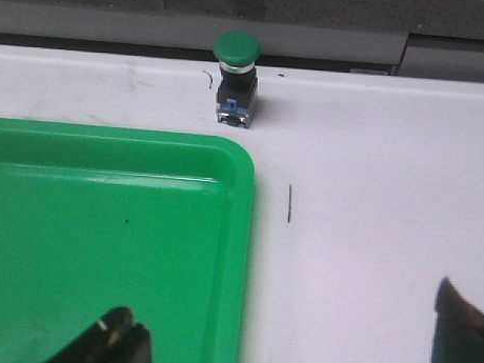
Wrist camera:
Prompt: Seen through the front of a slide of this image, which side holds the green tray at (74, 222), right or left? Format: JSON
Response: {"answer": "left"}

Prompt: Does the right side of the frame lie nearer to the green tray at (74, 222) than the left side does? Format: JSON
Response: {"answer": "no"}

